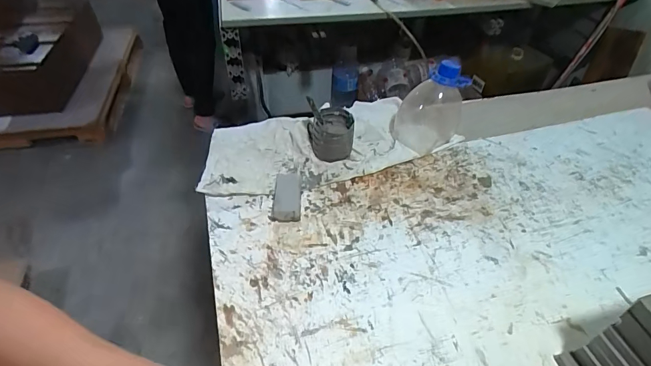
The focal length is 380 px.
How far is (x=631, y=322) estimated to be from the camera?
33.0 centimetres

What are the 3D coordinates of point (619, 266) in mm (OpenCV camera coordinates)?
(369, 105, 474)

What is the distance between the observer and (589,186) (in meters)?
0.57

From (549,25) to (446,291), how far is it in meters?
1.35

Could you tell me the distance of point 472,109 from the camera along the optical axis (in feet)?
2.37

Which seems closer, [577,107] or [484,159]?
[484,159]

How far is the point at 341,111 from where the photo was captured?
0.59 metres

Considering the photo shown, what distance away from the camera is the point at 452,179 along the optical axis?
1.876 ft

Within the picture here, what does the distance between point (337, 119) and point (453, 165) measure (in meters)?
0.20

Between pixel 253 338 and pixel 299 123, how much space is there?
0.36 meters

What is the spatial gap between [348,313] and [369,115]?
0.38 meters

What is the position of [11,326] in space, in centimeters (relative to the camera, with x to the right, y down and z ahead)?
(-22.1, 10.2, 26.6)

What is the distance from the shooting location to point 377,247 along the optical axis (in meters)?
0.48

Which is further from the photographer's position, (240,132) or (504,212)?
(240,132)

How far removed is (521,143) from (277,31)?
104.1cm

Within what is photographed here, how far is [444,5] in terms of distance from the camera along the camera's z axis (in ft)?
3.68

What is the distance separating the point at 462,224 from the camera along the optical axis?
51.3 centimetres

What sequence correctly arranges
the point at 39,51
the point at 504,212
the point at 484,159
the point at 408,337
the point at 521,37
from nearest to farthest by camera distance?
the point at 408,337 → the point at 504,212 → the point at 484,159 → the point at 521,37 → the point at 39,51

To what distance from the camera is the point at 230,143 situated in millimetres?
637

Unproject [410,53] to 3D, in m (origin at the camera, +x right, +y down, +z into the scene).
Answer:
(0.348, -0.536, 1.553)

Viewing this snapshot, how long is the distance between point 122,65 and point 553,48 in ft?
7.97

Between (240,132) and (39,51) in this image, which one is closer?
(240,132)

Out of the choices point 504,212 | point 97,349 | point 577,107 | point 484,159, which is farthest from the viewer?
point 577,107
